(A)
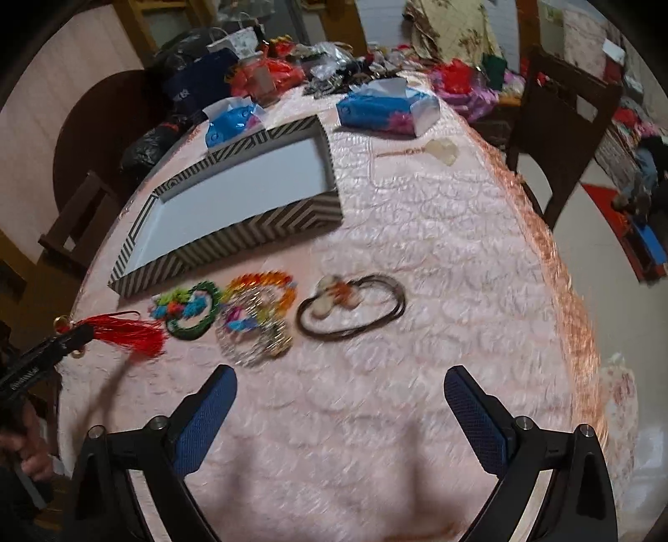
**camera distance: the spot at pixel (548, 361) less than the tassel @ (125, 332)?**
yes

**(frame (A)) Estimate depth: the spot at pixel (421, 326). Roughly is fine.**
about 17 cm

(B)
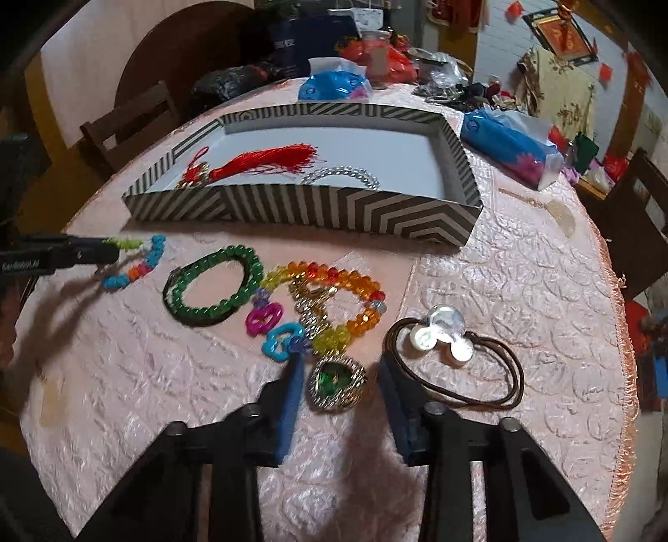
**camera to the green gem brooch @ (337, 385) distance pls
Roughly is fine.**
about 12 cm

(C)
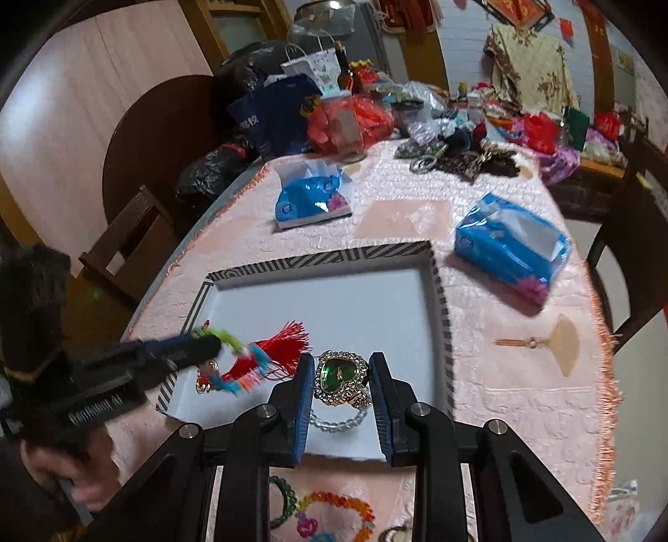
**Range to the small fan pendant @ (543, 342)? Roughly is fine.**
about 20 cm

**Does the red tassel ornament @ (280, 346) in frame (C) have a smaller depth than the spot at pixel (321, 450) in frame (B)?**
no

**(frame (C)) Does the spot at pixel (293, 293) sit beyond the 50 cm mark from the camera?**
no

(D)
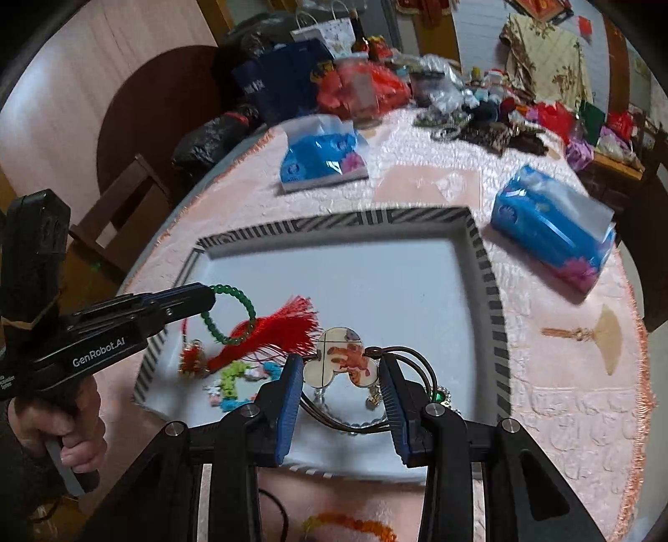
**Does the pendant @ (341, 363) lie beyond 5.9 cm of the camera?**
yes

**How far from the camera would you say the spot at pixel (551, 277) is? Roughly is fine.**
about 19 cm

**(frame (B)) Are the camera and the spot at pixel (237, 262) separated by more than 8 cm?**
yes

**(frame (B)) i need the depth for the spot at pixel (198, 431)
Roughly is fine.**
about 7 cm

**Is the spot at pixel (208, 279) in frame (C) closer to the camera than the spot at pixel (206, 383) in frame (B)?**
no

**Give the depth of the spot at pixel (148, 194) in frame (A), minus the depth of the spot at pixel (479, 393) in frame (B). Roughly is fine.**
35 cm

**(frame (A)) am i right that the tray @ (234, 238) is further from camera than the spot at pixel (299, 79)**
no

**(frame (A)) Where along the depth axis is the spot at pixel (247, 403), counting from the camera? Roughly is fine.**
about 17 cm

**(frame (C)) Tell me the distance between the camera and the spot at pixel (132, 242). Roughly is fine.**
about 71 cm

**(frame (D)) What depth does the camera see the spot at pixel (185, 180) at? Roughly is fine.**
about 70 cm

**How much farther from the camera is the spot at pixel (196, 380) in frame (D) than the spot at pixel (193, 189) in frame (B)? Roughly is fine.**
6 cm

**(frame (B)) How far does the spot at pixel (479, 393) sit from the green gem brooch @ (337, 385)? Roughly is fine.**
about 7 cm

